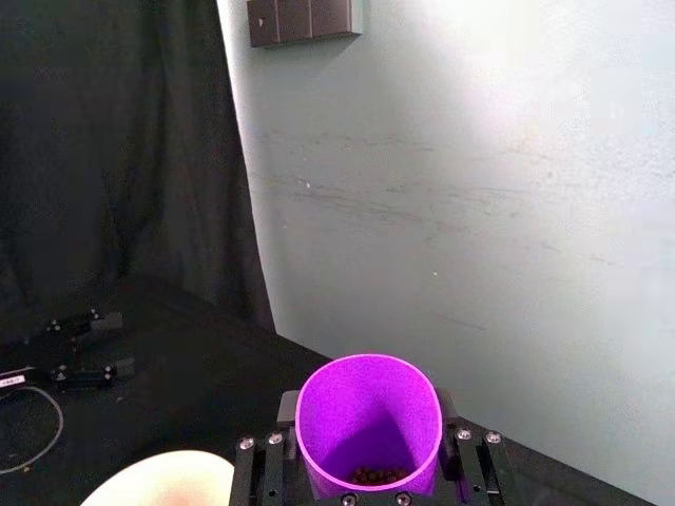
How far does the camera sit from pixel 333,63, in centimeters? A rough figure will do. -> roughly 81 centimeters
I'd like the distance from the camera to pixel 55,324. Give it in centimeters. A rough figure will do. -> roughly 47 centimeters
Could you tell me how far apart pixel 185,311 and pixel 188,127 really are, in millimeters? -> roughly 429 millimeters
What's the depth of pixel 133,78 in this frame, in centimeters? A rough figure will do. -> roughly 85 centimeters
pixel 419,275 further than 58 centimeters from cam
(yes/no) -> yes
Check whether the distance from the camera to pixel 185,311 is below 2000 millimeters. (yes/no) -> yes
